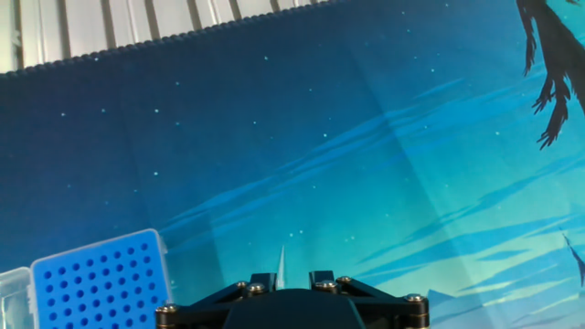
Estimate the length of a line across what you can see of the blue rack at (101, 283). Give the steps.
Physical size ≈ 8.5 cm
Opposite edges: (34, 292), (168, 276)
Size in pixels = √((168 - 34)² + (292 - 276)²) = 135 px
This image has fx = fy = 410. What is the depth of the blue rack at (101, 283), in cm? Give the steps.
Distance = focal length · physical size / size in pixels = 410 · 8.5 / 135 = 25.8 cm
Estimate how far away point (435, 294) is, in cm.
32.3
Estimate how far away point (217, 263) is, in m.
0.317
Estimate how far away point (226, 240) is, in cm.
32.4
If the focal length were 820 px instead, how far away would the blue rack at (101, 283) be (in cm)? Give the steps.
Distance = focal length · physical size / size in pixels = 820 · 8.5 / 135 = 51.6 cm
